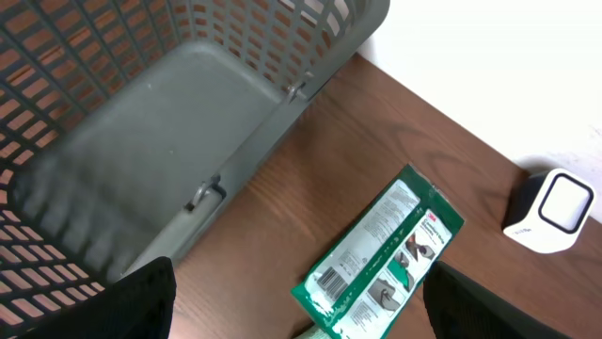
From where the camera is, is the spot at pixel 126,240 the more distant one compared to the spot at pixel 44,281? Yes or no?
Yes.
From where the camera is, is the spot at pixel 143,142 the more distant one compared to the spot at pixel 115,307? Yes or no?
Yes.
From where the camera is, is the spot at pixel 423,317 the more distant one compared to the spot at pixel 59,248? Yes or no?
Yes.
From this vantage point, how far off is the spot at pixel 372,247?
0.457 m.
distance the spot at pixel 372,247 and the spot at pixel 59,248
0.420 m.
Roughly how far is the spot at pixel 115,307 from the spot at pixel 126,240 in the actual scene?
0.402 m.
